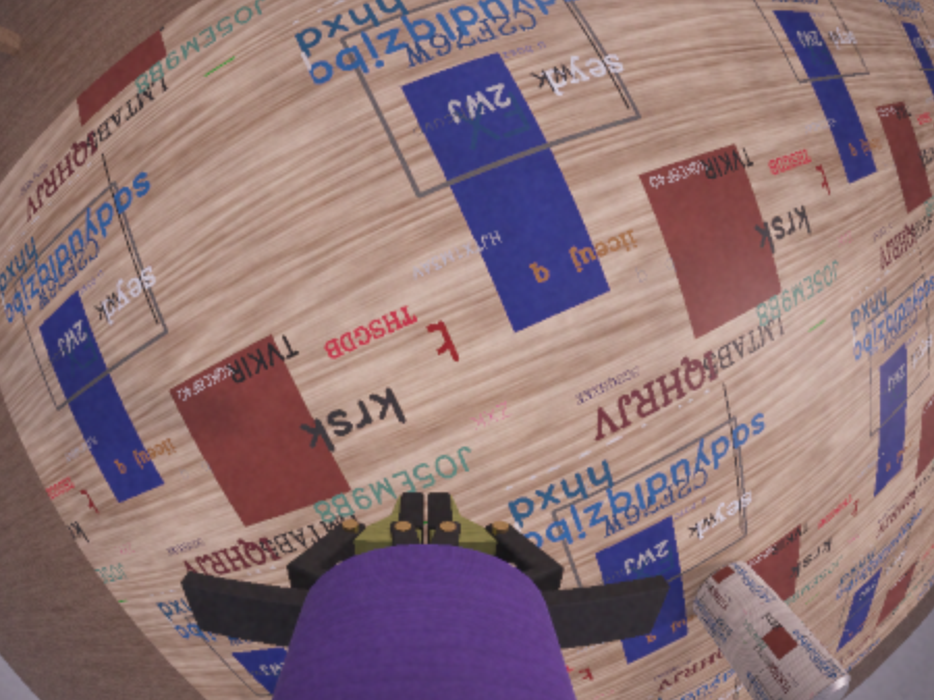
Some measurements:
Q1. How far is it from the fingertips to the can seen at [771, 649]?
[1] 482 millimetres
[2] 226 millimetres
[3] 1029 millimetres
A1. 2

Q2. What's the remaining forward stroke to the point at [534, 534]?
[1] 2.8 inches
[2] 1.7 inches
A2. 1

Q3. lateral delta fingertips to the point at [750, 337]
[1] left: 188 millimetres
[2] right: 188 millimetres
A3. 2

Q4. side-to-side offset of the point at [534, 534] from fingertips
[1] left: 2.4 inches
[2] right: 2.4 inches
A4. 2

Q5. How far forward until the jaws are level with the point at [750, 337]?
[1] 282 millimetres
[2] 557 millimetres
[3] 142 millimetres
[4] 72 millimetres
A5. 4

